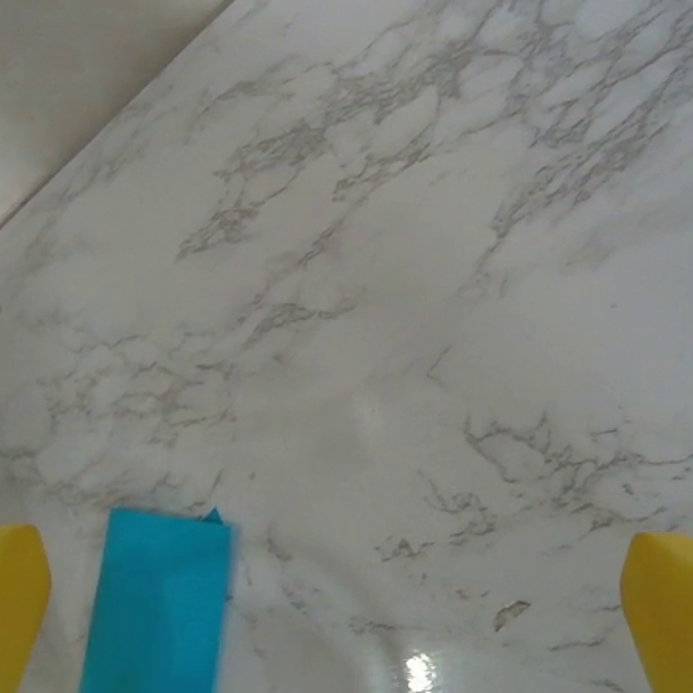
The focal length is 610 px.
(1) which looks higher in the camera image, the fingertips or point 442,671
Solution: the fingertips
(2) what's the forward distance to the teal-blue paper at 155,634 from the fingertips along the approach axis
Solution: 12.6cm
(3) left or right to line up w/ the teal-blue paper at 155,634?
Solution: left
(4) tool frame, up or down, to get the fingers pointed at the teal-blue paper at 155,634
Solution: down
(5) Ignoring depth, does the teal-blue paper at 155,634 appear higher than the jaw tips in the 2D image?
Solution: no
